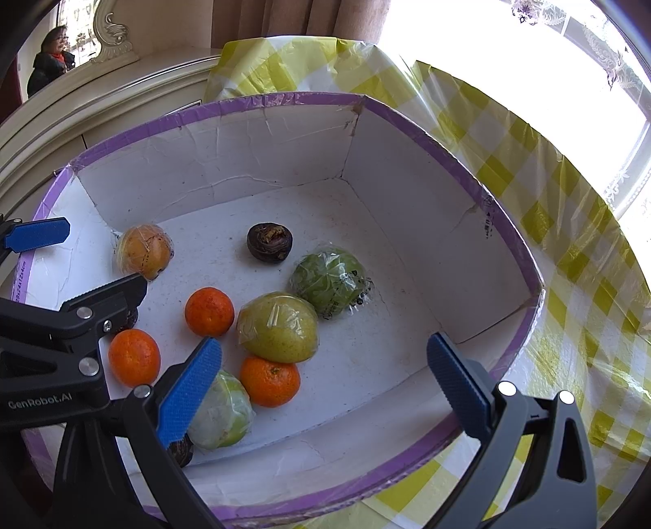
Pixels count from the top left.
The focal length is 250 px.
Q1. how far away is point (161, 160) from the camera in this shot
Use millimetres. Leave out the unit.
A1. 181

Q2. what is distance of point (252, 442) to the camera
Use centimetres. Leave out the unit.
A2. 14.8

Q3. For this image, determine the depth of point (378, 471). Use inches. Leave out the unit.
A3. 2.6

